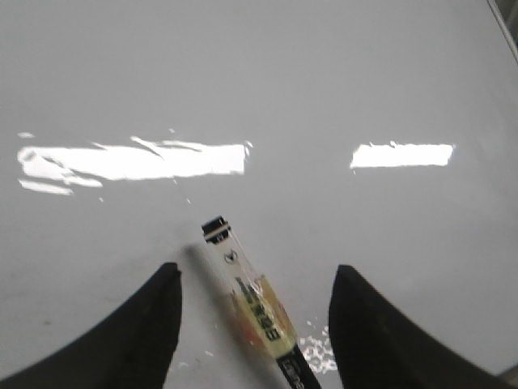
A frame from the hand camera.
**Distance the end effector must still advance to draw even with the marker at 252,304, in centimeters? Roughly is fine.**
8 centimeters

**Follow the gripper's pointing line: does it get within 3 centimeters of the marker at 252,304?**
no

